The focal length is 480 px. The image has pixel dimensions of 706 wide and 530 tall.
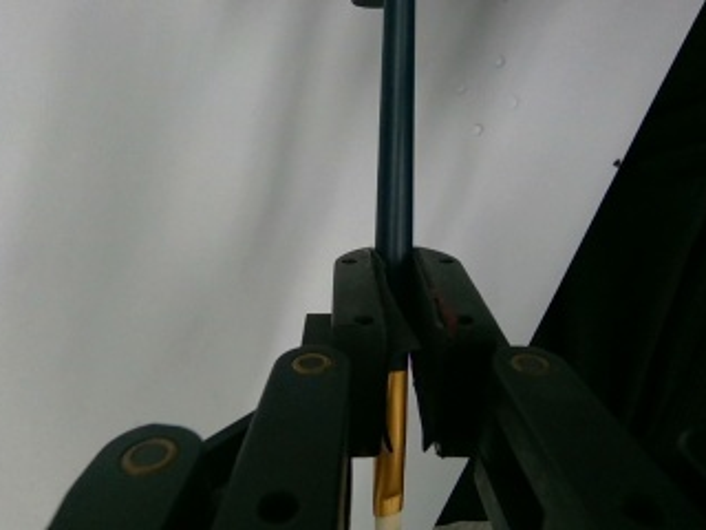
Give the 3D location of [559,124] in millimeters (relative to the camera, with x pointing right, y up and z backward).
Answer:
(72, 49, -168)

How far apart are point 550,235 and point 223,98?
125mm

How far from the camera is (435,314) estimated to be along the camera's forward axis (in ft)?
0.28

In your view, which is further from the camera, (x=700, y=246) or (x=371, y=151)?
(x=700, y=246)

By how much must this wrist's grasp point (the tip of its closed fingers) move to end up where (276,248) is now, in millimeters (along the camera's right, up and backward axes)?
(-35, 14, -54)

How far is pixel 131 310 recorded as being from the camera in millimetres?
168

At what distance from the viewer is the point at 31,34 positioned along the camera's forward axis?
0.14 m

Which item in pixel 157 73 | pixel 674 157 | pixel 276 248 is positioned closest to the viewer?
pixel 157 73

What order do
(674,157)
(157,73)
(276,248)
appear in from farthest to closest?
(674,157) → (276,248) → (157,73)

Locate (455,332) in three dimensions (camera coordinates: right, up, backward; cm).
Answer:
(1.7, -1.1, -7.8)

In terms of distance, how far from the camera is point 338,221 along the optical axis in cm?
16.8

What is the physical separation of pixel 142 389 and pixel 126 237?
0.193ft

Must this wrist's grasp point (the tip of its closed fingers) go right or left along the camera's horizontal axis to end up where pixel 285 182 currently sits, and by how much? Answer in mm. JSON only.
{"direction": "left", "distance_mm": 31}

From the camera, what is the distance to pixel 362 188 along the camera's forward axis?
166mm

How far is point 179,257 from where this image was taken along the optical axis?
165 mm

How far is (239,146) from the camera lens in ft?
0.51

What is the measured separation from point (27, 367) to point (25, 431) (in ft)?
0.09

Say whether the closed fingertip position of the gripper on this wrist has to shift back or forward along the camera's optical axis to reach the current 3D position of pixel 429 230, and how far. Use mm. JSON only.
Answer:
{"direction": "forward", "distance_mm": 60}

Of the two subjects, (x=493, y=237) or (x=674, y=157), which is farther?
(x=674, y=157)

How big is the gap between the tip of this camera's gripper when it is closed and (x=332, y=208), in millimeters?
61

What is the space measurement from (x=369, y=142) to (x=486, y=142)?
0.04m

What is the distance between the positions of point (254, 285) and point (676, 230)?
8.20 inches

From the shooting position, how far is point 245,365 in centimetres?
18.0

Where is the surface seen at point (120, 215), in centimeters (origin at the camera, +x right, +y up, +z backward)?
(-7.8, 1.7, -15.8)

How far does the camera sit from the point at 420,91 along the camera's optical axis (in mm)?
158

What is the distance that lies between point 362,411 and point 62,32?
14.2 cm

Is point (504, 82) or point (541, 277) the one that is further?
point (541, 277)
